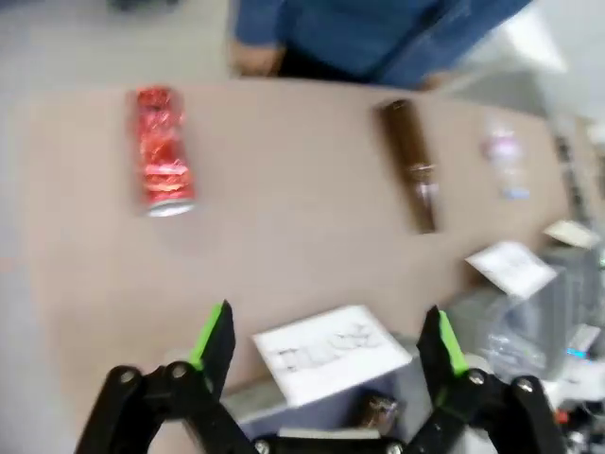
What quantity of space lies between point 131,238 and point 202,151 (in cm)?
12.3

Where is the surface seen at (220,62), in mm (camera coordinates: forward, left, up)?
(1306, 346, 716)

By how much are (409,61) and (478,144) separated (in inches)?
8.45

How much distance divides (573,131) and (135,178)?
2111mm

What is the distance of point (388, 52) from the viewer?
0.488 meters

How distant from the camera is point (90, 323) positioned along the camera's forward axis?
28.9 cm

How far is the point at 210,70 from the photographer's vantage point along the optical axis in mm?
1283

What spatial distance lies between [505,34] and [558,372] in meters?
0.998

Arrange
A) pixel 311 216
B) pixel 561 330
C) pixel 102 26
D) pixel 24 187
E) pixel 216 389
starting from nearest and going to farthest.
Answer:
pixel 216 389 → pixel 24 187 → pixel 311 216 → pixel 561 330 → pixel 102 26

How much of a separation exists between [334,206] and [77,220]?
297mm

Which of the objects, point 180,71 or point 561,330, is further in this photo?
point 180,71

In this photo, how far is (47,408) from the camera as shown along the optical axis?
252 millimetres

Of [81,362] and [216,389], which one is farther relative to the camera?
[81,362]

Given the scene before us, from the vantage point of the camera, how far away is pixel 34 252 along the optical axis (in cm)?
27.2

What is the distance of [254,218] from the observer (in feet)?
1.244

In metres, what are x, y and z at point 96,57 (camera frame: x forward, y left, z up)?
(1.083, 0.831, 0.705)

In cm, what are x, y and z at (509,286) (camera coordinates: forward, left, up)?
(43.4, -30.2, -7.9)

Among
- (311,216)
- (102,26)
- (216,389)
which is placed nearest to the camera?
(216,389)

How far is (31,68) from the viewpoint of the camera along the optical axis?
0.955 m

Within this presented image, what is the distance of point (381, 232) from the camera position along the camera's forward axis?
1.478ft

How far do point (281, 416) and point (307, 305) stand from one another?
0.135 meters

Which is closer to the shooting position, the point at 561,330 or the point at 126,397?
the point at 126,397

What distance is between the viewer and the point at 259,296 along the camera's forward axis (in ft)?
1.210
